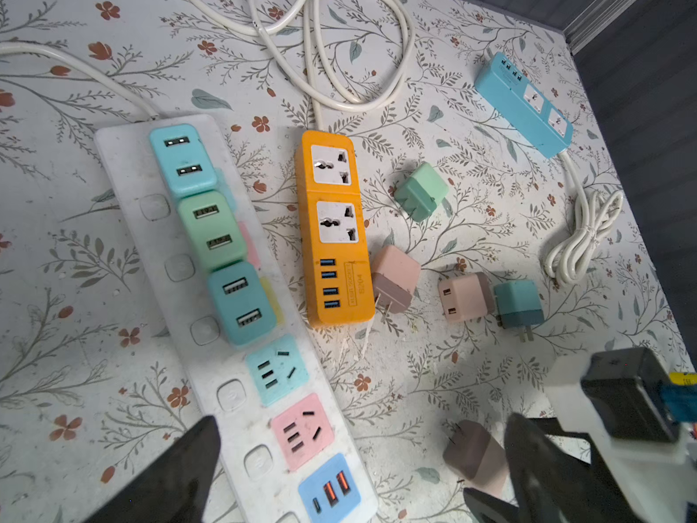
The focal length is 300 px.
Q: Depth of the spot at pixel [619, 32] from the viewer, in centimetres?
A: 55.5
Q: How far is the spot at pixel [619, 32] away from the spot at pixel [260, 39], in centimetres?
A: 69.7
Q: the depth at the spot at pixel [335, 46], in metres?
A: 0.339
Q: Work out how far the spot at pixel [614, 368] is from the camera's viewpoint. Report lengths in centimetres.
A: 14.4
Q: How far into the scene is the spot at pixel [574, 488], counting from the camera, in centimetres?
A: 6.3
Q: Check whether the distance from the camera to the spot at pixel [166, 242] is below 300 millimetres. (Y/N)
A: Y
